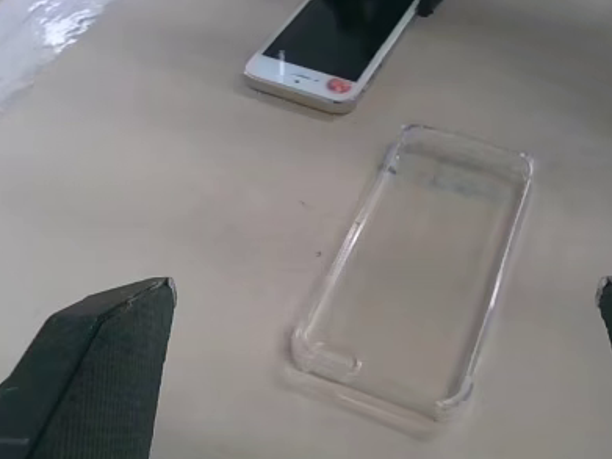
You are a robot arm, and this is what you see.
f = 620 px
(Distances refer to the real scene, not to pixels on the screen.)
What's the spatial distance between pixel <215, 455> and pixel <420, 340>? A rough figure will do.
around 74 mm
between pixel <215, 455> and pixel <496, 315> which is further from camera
pixel <496, 315>
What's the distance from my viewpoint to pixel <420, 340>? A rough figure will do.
around 200 mm
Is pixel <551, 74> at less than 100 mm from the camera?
no
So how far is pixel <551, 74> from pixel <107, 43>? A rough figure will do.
around 211 mm
